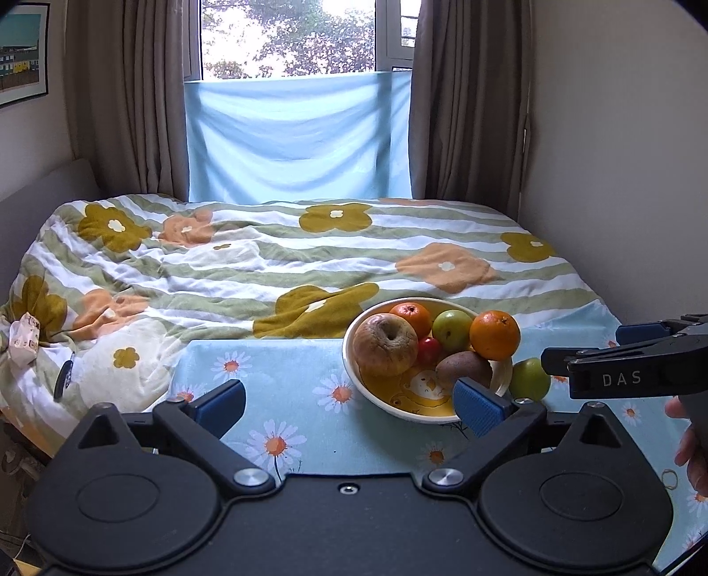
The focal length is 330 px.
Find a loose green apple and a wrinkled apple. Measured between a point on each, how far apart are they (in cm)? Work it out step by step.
Loose green apple: pixel (529, 379), depth ≈ 32.2 cm
Wrinkled apple: pixel (385, 344), depth ≈ 33.8 cm
Gap in the image plane ≈ 16.9 cm
Depth gap = 33.8 - 32.2 = 1.6 cm
Total distance = sqrt(gap in the image plane^2 + depth gap^2) = sqrt(16.9^2 + 1.6^2) = 17.0 cm
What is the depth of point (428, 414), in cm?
33.2
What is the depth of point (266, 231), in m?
1.100
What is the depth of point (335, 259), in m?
0.978
